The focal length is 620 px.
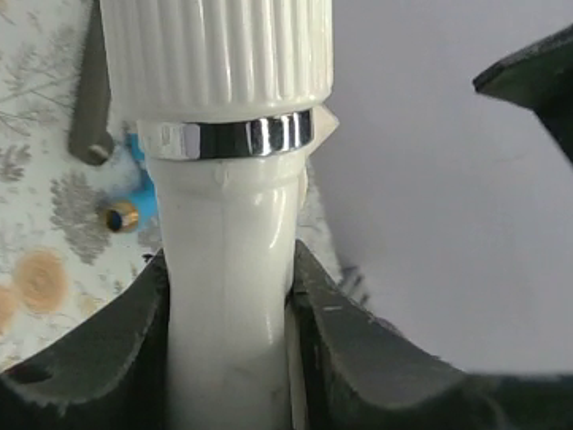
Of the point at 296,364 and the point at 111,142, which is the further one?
the point at 111,142

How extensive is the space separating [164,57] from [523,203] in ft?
2.59

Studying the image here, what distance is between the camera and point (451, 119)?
805mm

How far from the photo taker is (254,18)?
0.09m

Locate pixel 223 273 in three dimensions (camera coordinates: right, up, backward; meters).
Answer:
(-0.010, -0.009, -0.100)

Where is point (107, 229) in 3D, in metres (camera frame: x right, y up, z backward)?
(-0.127, -0.010, -0.432)

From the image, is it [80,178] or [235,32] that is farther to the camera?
[80,178]

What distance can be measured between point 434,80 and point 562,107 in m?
0.54

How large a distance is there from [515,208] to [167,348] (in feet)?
2.52

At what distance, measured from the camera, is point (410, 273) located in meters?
0.89

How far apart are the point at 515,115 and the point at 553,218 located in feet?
0.46

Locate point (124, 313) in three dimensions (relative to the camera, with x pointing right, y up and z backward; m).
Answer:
(-0.027, -0.016, -0.102)

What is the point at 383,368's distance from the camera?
0.09 m

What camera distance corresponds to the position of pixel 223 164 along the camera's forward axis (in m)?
0.09

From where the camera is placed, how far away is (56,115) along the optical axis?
0.40 metres

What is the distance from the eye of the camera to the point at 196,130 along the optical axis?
0.09 meters

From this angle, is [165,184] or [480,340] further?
[480,340]

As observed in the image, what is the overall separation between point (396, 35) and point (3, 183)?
0.58 m

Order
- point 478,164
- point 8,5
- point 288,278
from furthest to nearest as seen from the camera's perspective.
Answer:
1. point 478,164
2. point 8,5
3. point 288,278

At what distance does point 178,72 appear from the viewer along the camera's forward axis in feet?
0.28

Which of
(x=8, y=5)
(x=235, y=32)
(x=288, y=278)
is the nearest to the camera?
(x=235, y=32)

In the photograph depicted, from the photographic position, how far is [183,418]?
109 millimetres
